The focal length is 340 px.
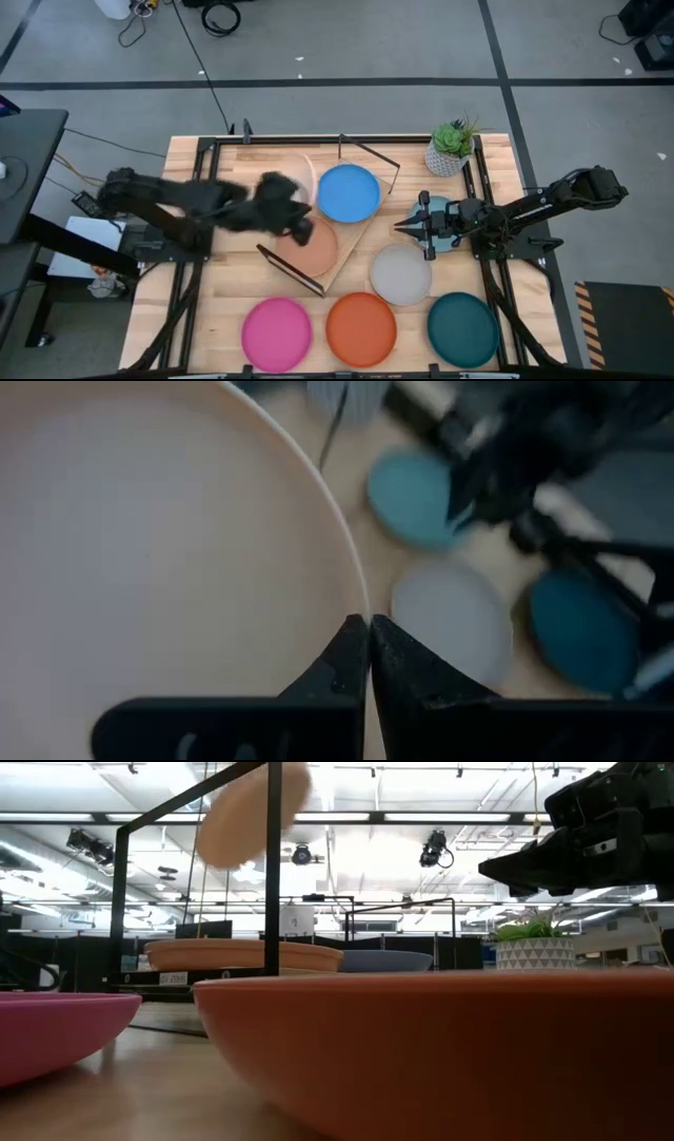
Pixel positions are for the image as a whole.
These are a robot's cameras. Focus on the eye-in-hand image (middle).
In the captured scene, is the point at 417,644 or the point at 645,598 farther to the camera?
the point at 645,598

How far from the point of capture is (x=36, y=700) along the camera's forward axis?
135mm

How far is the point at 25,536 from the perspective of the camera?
0.130 meters

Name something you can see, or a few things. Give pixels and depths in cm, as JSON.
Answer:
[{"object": "cream plate", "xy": [156, 540], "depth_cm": 13.8}]

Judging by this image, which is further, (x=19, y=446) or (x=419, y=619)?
(x=419, y=619)

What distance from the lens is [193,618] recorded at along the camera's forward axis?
141 mm

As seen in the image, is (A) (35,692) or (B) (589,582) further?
(B) (589,582)

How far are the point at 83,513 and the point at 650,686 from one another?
73.9 centimetres

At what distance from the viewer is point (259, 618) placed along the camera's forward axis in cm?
14.1

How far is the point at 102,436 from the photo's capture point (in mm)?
127

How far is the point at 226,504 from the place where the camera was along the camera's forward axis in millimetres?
138

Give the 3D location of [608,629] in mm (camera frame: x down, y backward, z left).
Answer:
(92, -567, -451)

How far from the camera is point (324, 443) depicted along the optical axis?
557mm

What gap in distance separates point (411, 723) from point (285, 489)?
10.0 cm

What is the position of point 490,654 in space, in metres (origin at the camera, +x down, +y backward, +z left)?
(0.117, -0.489, -0.217)

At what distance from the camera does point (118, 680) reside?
13.9 centimetres

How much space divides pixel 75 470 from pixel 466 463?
1.138ft

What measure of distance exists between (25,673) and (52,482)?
76 mm
